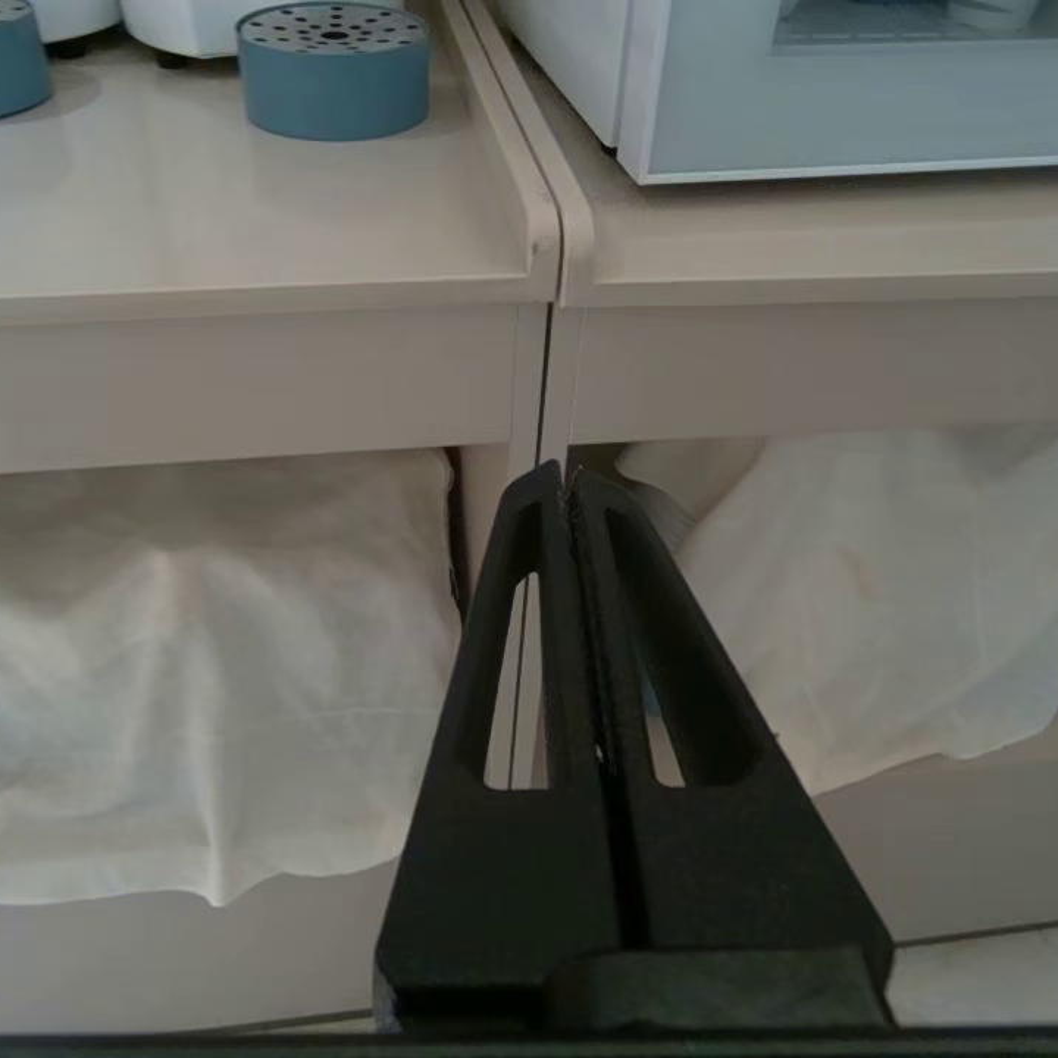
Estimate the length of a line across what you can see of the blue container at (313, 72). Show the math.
Real size ≈ 11.2 cm
Opposite edges: (241, 72), (428, 72)
Size in the image = 428 − 241 = 187 px
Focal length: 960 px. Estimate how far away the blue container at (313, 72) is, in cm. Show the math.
Distance from the camera = focal length × real size ÷ size in the image = 960 × 11.2 ÷ 187 = 57.5 cm
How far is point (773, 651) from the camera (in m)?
0.812
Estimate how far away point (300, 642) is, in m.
0.743
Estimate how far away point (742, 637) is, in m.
0.788
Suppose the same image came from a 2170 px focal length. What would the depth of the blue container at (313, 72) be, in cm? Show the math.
Distance from the camera = focal length × real size ÷ size in the image = 2170 × 11.2 ÷ 187 = 130.0 cm
